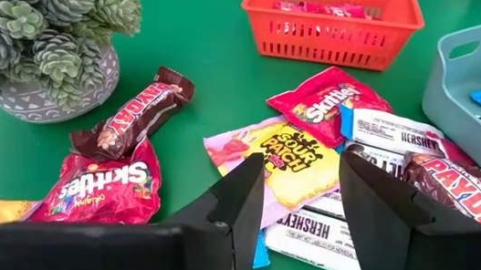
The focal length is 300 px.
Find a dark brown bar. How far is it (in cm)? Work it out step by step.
Location: (138, 114)
Edges: (84, 155), (187, 78)
Size in the image = √((187 − 84)² + (155 − 78)²) = 129 px
Real size ≈ 9.5 cm
Depth = focal length × real size / size in the image = 300 × 9.5 / 129 = 22.1 cm
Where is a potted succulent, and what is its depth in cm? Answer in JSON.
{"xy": [47, 31], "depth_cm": 16.2}
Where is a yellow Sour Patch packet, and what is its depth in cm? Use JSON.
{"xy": [284, 157], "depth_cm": 19.7}
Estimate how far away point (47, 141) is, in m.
0.225
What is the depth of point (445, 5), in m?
0.382
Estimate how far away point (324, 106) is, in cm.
23.7
